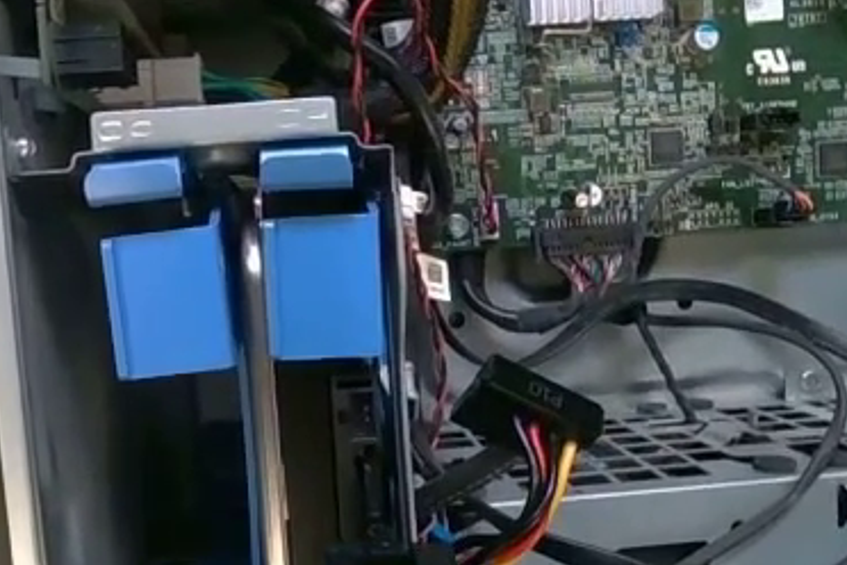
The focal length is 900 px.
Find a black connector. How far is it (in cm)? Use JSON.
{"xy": [506, 392], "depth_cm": 16.1}
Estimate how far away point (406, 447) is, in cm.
17.3
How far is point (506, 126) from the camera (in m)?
0.298
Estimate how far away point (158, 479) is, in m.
0.288
